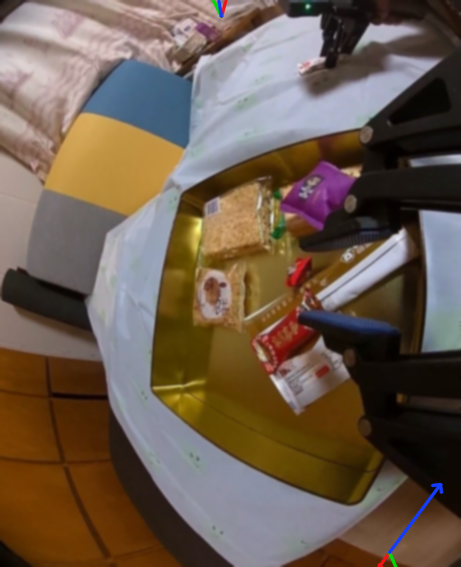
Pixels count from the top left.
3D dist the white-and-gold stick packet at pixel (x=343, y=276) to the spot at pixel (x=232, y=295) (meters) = 0.114
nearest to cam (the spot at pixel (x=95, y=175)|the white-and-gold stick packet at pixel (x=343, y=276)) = white-and-gold stick packet at pixel (x=343, y=276)
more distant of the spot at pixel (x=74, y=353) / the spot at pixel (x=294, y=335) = spot at pixel (x=74, y=353)
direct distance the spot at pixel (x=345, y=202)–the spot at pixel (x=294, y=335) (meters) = 0.128
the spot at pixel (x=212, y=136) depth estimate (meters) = 0.392
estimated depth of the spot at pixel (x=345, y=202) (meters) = 0.075
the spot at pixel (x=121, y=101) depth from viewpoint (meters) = 0.715
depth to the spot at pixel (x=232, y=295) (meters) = 0.239
